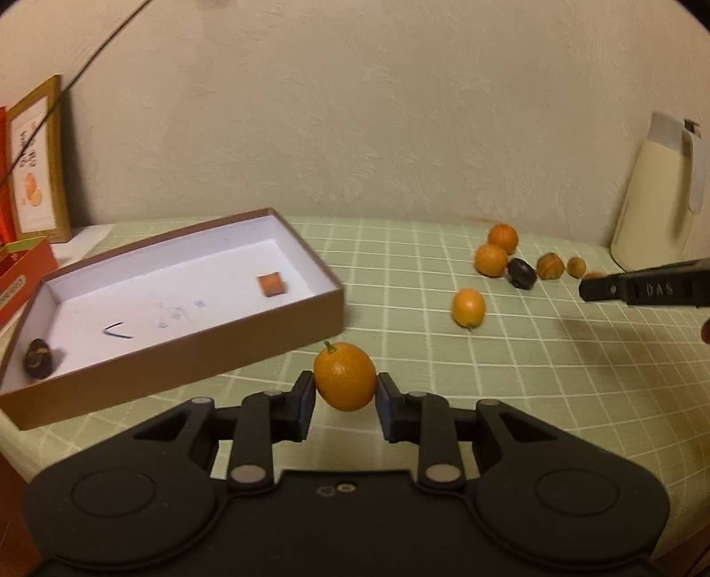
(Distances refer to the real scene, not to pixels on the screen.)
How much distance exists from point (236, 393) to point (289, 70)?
42.7 cm

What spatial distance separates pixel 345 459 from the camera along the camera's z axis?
0.19 metres

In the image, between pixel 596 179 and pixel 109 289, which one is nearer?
pixel 109 289

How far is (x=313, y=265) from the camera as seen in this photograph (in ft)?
1.01

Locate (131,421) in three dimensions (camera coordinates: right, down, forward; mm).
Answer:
(-162, 90, 197)

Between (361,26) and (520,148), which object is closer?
(361,26)

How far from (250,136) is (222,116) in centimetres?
6.1

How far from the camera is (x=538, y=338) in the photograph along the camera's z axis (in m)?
0.28

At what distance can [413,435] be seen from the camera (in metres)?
0.10

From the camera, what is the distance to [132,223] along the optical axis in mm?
501

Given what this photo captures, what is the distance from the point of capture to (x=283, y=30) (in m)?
0.34

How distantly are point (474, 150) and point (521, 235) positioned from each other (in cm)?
15.0

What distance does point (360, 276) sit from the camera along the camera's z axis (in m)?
0.36

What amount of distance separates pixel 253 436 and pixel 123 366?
0.591 feet

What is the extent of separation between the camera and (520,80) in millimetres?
350

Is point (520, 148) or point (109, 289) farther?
point (520, 148)

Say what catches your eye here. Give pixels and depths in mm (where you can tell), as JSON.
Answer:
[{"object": "green checked tablecloth", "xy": [400, 337], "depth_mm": 281}, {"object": "dark fruit", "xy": [39, 365]}, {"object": "brown box", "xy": [178, 355], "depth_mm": 213}, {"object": "kumquat", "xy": [344, 376], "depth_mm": 142}]

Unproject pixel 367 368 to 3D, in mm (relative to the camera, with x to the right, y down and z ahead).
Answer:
(8, 30, 146)
